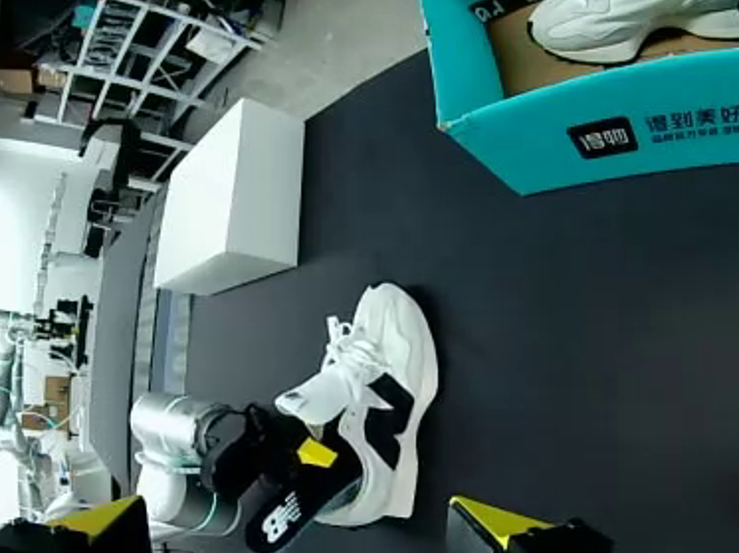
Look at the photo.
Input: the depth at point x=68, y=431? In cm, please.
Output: 328.5 cm
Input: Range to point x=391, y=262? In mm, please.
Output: 563 mm
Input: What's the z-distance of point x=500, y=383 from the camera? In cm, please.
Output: 41.6 cm
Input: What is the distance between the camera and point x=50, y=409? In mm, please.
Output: 3210 mm
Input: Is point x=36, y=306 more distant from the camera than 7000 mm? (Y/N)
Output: N
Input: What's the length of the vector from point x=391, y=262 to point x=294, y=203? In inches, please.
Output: 10.1 in
